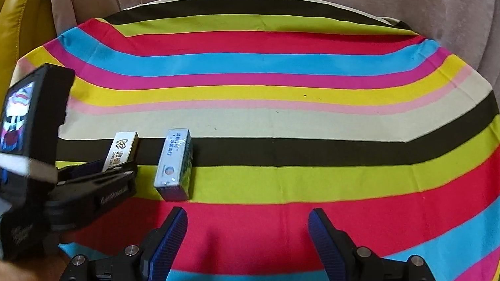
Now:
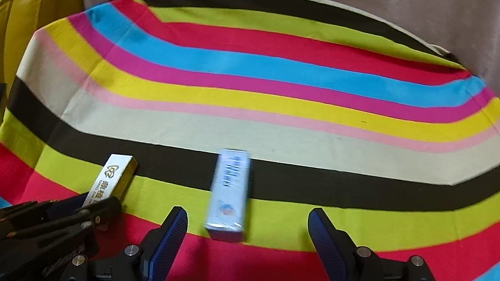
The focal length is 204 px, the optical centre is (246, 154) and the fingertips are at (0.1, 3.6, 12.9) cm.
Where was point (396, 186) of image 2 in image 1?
[338, 146]
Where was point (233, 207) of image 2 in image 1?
[173, 169]
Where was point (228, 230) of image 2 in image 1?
[169, 185]
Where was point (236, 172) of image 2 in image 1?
[177, 144]
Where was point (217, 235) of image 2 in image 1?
[165, 193]
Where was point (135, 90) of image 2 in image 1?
[107, 99]
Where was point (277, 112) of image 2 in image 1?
[222, 98]
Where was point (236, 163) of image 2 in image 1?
[177, 138]
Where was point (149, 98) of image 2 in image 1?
[119, 104]
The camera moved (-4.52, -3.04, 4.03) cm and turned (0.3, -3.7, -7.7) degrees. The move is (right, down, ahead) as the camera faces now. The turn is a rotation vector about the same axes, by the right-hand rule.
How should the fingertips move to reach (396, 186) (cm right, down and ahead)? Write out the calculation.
In image 1: (338, 146)
Lens distortion: too large to triangulate
Estimated depth ≈ 18.5 cm
Right of the camera ≈ 17.1 cm
Down from the camera ≈ 3.7 cm
Offset = (right, down, depth) - fingertips = (17.1, 3.7, 18.5) - (0.1, 3.6, 12.9) = (17.0, 0.1, 5.6) cm
Is that point where the fingertips would close? no
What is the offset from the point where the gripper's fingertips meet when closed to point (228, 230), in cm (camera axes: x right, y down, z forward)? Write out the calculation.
In image 1: (169, 185)
Lens distortion: small
Without the rotation = (169, 185) rotated by (-0.3, 3.7, 7.7) degrees = (180, 176)
Disparity in y = 176 - 230 = -54 px
Pixels from centre = 176 - 154 = 22 px
Depth = (focal length · move down - pixels from centre · move ahead) / disparity = (204 · (-3.04) - 22 · 4.03) / (-54) = (-620.16 - 88.66) / (-54) = -708.82 / (-54) = 13.1 cm
Right of the camera ≈ -1.2 cm
Down from the camera ≈ 5.1 cm
Offset = (right, down, depth) - fingertips = (-1.2, 5.1, 13.1) - (0.1, 3.6, 12.9) = (-1.3, 1.5, 0.2) cm
Is that point where the fingertips would close? maybe
